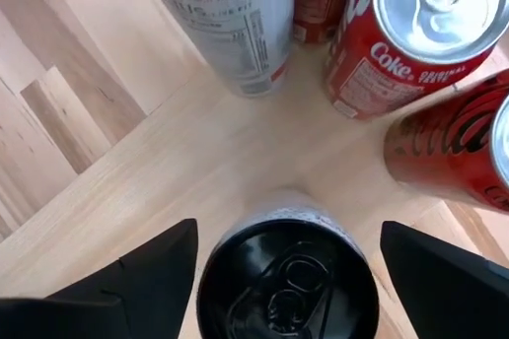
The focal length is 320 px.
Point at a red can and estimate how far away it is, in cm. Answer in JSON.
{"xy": [322, 16], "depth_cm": 19.1}
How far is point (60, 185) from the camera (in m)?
0.30
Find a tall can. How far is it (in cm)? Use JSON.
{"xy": [481, 149], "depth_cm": 12.7}
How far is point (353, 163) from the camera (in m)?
0.25
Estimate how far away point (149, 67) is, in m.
0.30
